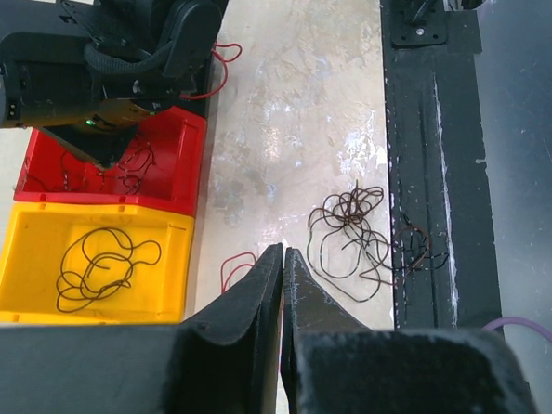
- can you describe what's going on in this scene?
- a pale work surface has a tangle of dark cords near its right edge and some red cord lying around. on the left, a red bin and a yellow bin sit side by side with cords in them. a black robot arm reaches over the red bin, and dark gripper fingers show at the bottom.
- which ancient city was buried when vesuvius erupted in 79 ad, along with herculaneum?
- pompeii
- how much further does the gripper need to advance to be level with the yellow bin seen at x=181, y=265
- 4.9 in
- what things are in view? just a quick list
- red bin, yellow bin, cords, robot arm, gripper fingers, table
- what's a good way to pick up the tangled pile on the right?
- grip it gently and lift slowly
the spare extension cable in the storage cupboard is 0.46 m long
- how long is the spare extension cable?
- 0.46 m
